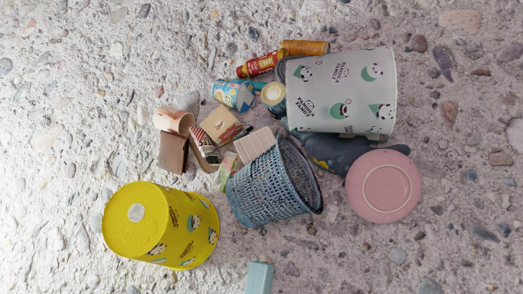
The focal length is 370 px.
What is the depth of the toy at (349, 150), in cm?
101.0
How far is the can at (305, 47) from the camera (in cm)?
115.4
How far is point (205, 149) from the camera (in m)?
1.111
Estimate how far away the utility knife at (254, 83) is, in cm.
120.0
